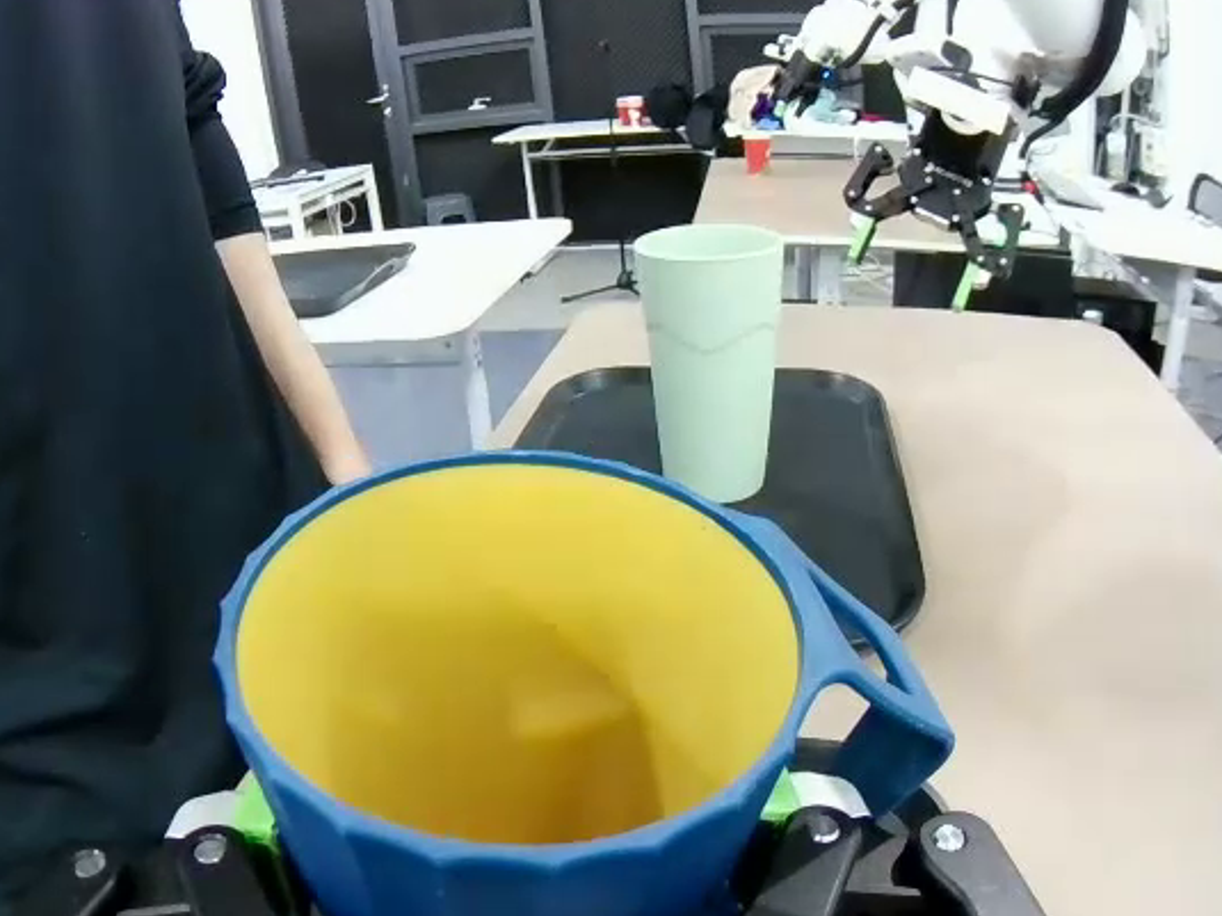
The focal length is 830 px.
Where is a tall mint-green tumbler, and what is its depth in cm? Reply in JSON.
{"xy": [709, 277], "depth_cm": 42.8}
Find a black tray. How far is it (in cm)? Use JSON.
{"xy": [834, 489], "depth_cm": 50.1}
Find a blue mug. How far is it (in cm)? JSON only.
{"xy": [526, 677], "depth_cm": 14.7}
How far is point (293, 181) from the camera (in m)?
3.848
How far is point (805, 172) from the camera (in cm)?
223.9
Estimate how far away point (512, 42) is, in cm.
427.2
